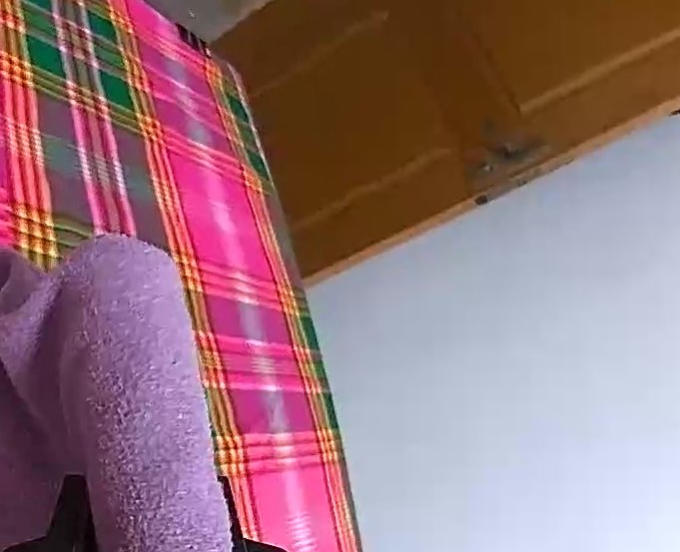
The point at 176,229 has a depth from the camera of 0.5 metres.
Of the point at 406,368 and the point at 528,545, the camera is farther from the point at 406,368.
The distance from the camera to the point at 561,523 comes out to 1.2 metres.
The estimated depth of the point at 549,23 from the camera is 1.3 metres.
Relative to the camera, the point at 392,47 sits at a depth of 1.5 metres.
The Euclidean distance from the point at 549,23 to the point at 561,523 measures 1.1 metres.
The point at 540,313 lies at roughly 1.4 metres from the camera.
